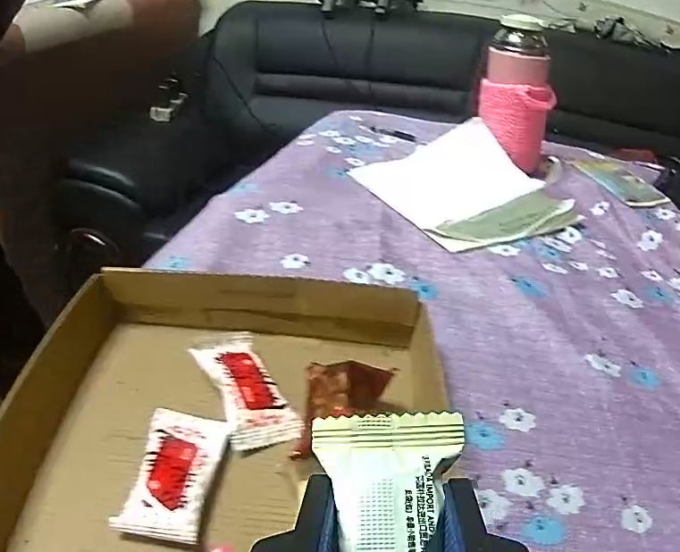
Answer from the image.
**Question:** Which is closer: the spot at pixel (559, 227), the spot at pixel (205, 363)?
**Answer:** The spot at pixel (205, 363)

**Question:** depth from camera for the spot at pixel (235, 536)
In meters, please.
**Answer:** 0.22 metres

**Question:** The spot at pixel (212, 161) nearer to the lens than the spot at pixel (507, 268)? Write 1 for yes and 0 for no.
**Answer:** 0

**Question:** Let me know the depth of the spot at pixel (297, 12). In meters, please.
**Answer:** 1.57 metres

